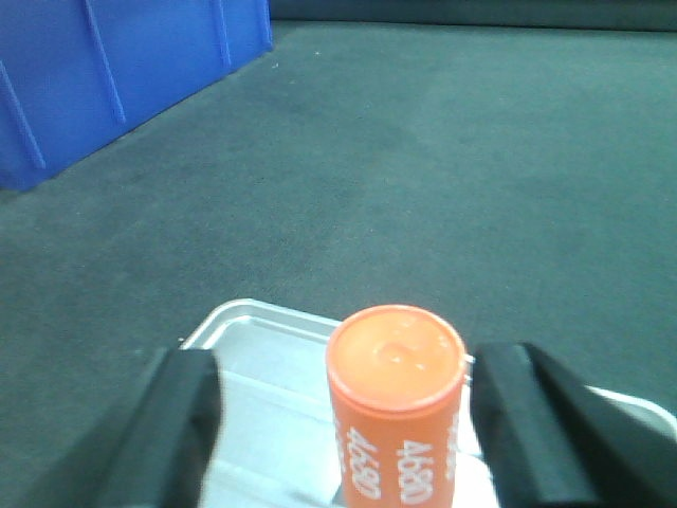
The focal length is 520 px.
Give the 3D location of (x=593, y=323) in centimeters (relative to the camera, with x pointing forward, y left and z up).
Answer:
(28.3, -13.7, -4.7)

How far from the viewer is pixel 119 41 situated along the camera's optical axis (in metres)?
0.502

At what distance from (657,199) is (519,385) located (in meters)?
0.351

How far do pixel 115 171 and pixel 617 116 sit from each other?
0.461 m

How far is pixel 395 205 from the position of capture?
0.393m

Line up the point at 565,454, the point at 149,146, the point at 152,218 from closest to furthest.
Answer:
1. the point at 565,454
2. the point at 152,218
3. the point at 149,146

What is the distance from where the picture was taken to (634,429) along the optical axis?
7.3cm

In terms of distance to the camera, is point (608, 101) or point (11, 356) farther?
point (608, 101)

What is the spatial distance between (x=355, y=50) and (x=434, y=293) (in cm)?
51.1

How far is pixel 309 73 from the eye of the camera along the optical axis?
2.167 feet

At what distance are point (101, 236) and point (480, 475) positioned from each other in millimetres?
302

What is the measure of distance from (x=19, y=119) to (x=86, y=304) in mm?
197

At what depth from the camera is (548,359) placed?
9.4 centimetres

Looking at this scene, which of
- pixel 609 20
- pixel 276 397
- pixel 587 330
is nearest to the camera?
pixel 276 397

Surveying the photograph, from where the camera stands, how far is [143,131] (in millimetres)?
538

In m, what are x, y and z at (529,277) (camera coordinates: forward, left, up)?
(0.317, -0.115, -0.025)

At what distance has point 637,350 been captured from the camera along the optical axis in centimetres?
26.6

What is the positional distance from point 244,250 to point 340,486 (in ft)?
0.593

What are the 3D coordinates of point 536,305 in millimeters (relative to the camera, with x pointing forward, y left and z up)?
(298, -112, -39)

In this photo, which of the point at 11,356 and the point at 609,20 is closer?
the point at 11,356

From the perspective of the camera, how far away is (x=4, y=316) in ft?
1.039

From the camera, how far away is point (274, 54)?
0.735m

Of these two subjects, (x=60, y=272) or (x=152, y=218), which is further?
(x=152, y=218)
